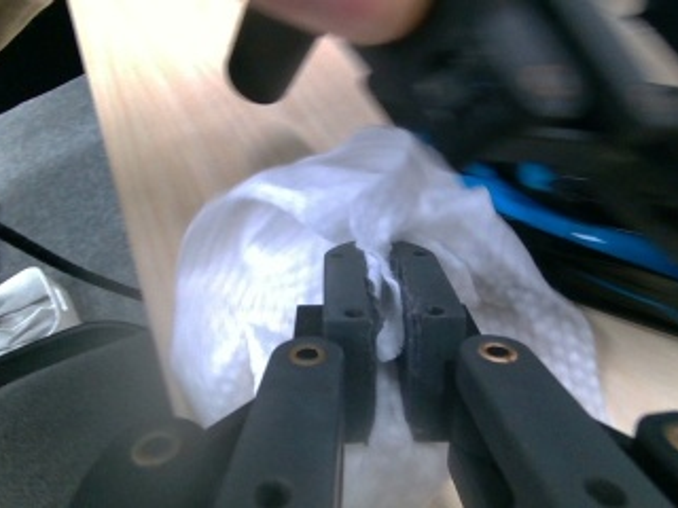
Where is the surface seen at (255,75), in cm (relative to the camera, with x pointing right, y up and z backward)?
(-2.7, 5.7, -14.6)

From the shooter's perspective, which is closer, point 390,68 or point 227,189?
point 390,68

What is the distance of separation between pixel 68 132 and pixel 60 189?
0.24 meters

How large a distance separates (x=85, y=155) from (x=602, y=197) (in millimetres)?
1447

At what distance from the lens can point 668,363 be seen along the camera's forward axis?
0.11 m

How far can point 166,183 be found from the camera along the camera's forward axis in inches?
7.15

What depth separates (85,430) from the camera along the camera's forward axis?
21.7 centimetres

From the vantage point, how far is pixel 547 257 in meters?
0.11

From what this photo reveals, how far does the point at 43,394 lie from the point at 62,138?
1.38m

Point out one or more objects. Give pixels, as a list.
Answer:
- white wet wipe (259, 263)

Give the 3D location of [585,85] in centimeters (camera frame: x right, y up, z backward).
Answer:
(3.7, 2.5, -6.9)

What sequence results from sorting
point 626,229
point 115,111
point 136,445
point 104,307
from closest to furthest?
point 136,445 < point 626,229 < point 115,111 < point 104,307

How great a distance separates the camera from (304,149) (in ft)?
0.58

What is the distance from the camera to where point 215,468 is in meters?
0.05

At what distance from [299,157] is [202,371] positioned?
103 millimetres

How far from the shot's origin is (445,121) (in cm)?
6.9

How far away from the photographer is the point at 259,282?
89mm

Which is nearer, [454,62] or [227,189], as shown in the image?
[454,62]
